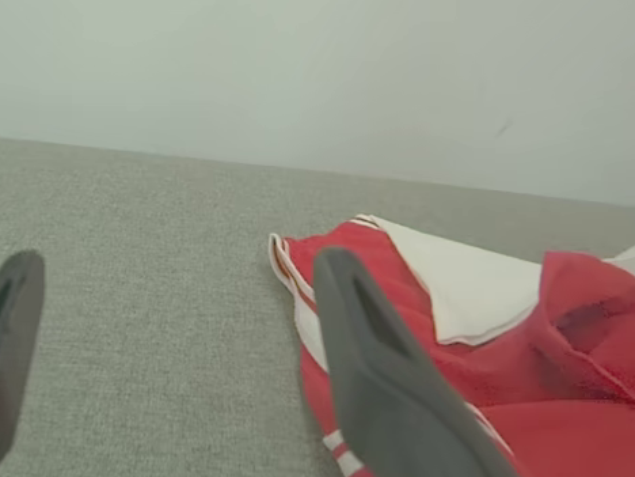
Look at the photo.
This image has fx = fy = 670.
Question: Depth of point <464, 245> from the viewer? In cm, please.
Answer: Approximately 38cm

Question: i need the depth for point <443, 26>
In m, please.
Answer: Approximately 0.62m

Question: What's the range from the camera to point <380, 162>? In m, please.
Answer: Approximately 0.67m

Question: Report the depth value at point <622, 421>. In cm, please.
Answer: Approximately 25cm

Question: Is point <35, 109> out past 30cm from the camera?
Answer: Yes

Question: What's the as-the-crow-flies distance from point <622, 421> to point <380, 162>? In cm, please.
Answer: Approximately 44cm

